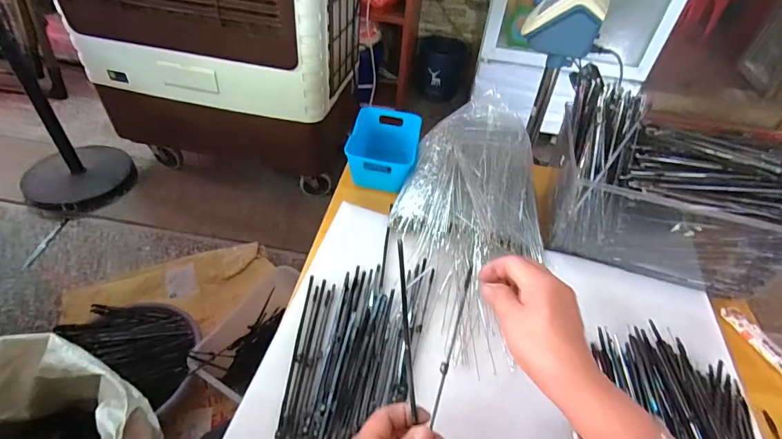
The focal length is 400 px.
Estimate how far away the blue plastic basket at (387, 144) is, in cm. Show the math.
Edge pixels: (382, 106), (382, 191)
True size: about 13.9 cm
Apparent size = 191 - 106 = 85 px
Depth = focal length * true size / apparent size = 400 * 13.9 / 85 = 65.4 cm
